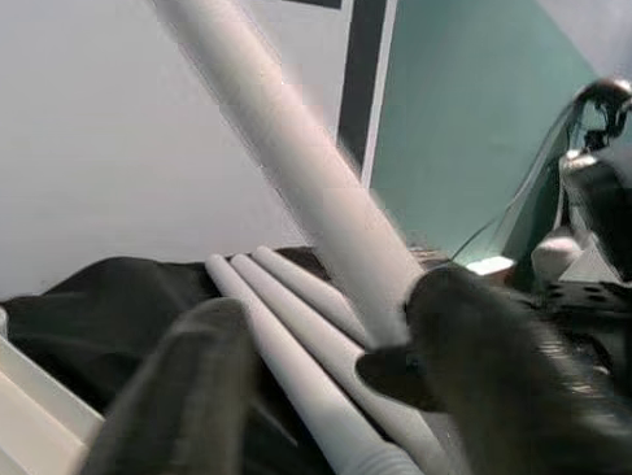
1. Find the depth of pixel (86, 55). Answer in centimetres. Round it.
47 centimetres
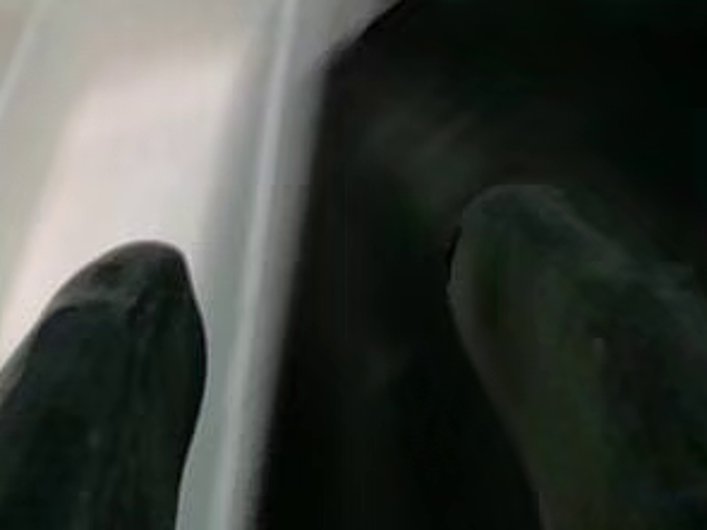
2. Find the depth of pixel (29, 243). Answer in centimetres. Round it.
18 centimetres
